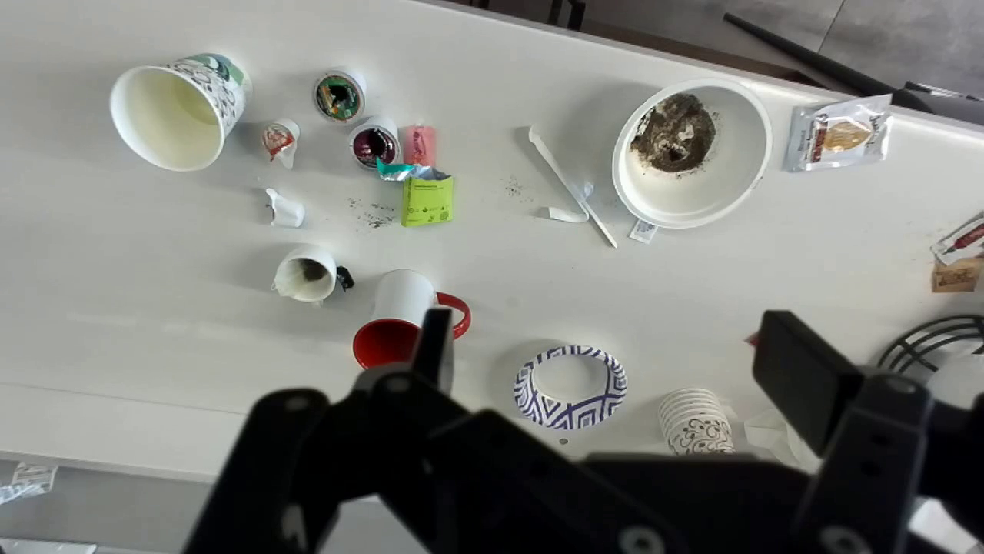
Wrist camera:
Q: Find the depth of the white bowl near (678, 201).
A) 299 millimeters
B) 610 millimeters
A: B
Q: Quick one: depth of the white packet near (839, 131)?
A) 581 millimeters
B) 1246 millimeters
A: A
Q: How long is the white packet near (839, 131) from one end to the other?
A) 45 millimeters
B) 21 millimeters
C) 98 millimeters
A: C
